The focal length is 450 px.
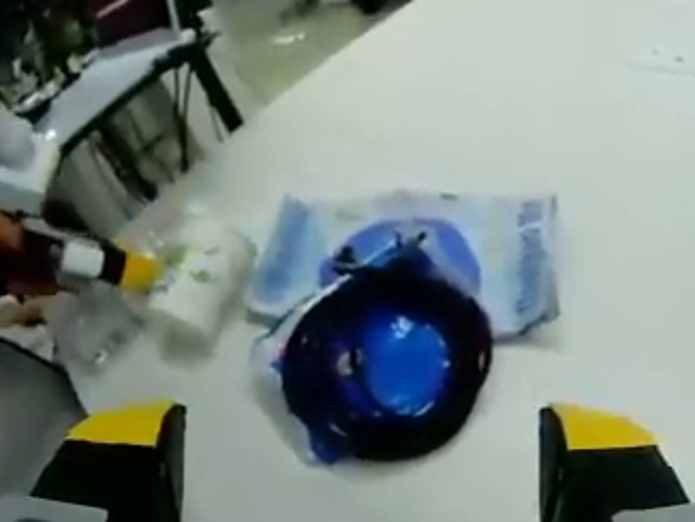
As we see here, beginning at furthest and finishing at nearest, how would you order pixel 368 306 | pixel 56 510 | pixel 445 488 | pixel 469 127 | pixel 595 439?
pixel 469 127 > pixel 368 306 > pixel 445 488 > pixel 595 439 > pixel 56 510

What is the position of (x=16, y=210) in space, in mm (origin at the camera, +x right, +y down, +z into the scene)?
(-248, -28, 273)

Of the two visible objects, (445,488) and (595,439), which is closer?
(595,439)

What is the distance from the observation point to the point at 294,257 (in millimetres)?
343

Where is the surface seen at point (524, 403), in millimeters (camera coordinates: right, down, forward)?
(92, 77, 219)

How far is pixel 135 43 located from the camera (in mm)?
559

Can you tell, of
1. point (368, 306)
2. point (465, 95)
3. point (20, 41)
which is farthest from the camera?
point (20, 41)

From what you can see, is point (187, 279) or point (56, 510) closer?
point (56, 510)

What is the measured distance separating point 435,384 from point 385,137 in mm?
277

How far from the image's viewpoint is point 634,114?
33.5 cm

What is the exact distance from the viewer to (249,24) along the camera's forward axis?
151.18 inches

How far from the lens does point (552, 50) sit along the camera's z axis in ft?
1.511

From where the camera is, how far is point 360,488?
21.9cm

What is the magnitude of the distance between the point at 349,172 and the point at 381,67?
0.240 meters

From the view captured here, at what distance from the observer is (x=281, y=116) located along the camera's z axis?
571mm

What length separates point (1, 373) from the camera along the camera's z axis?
310mm

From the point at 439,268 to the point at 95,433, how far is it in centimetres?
20.1

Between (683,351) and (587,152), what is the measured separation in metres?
0.192

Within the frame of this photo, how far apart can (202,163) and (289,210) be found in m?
0.257

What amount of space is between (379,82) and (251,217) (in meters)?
0.254

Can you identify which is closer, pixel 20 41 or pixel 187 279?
pixel 187 279

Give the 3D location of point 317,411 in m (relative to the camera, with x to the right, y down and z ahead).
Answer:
(-0.016, 0.082, 0.235)

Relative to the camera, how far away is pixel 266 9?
3788 mm
